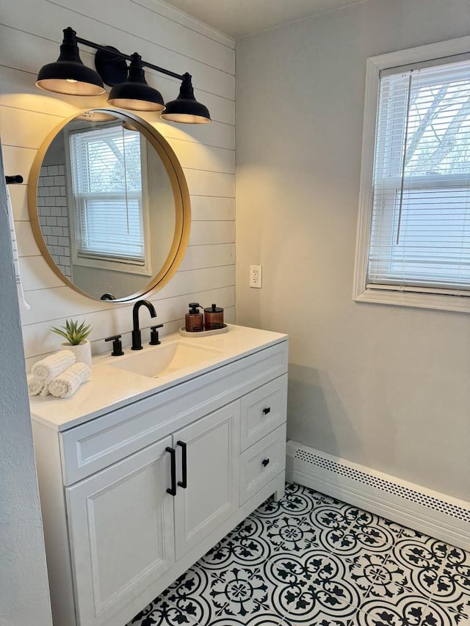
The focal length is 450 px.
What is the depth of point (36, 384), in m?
1.459
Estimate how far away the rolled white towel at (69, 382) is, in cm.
144.3
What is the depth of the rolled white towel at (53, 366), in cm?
146.9
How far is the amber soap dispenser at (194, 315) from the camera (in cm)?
219.7
